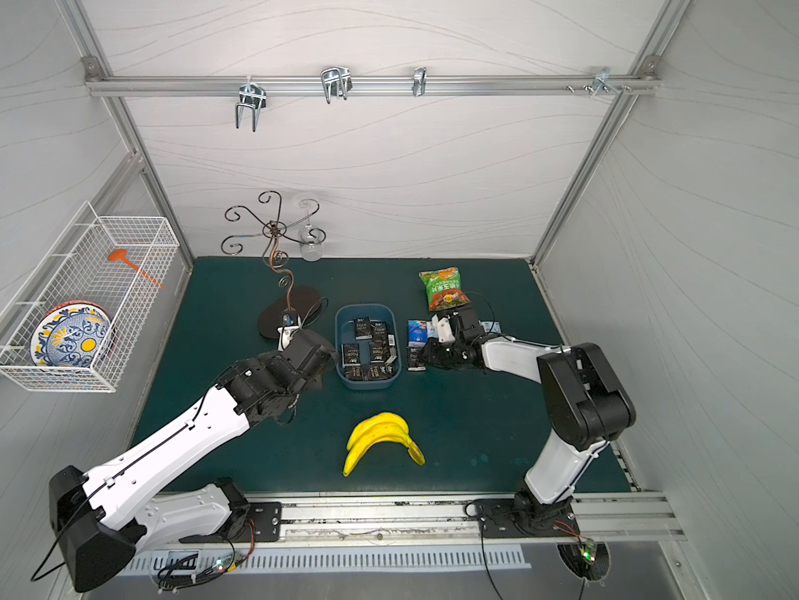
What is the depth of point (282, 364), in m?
0.551
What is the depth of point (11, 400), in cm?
63.3
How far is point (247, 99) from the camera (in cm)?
79.9
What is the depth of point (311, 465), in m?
0.831
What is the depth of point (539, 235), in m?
1.219
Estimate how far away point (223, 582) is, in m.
0.685
